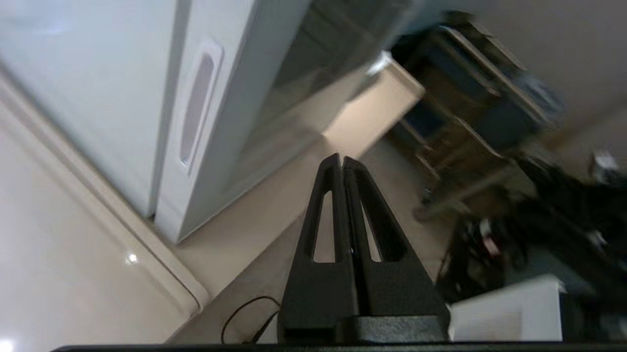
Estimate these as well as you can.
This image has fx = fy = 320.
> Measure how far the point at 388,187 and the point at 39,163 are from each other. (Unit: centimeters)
191.3 cm
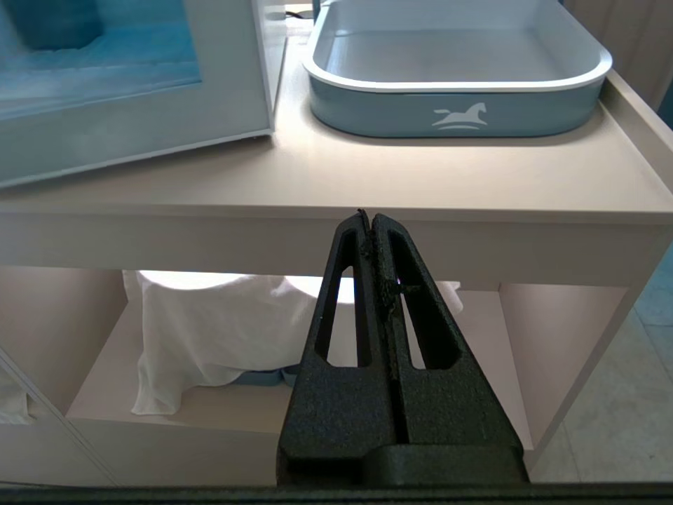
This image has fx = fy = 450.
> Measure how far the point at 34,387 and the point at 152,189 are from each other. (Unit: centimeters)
52.1 cm
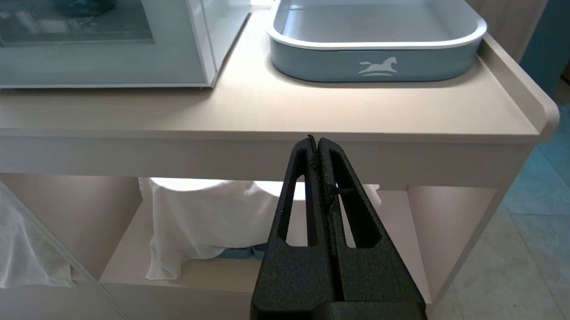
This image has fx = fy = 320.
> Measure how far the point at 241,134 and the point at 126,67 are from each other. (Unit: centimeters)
20.7 cm
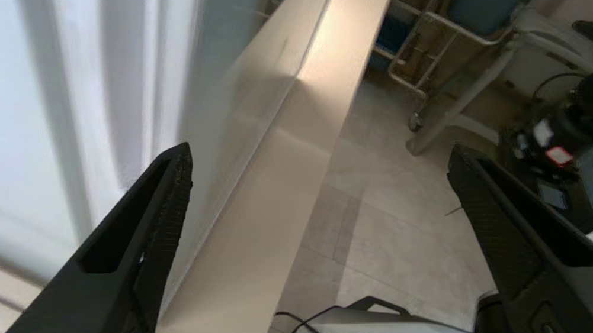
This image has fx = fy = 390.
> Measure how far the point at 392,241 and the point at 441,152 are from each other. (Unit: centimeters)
74.6 cm
